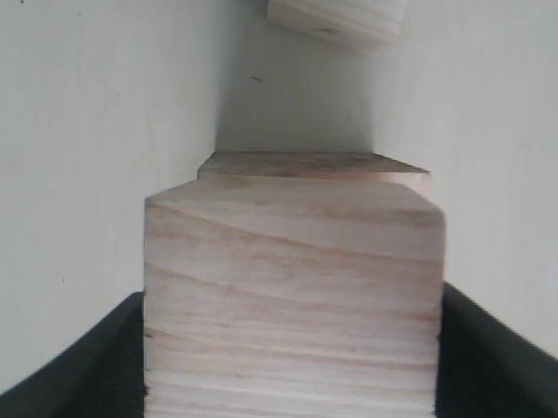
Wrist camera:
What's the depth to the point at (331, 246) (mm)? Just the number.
105
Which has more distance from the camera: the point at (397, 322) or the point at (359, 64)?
point at (359, 64)
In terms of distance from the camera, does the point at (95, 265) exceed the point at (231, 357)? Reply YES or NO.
YES.
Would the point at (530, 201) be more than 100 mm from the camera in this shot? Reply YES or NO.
YES.
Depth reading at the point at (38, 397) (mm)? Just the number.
77
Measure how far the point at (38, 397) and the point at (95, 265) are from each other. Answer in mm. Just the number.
178
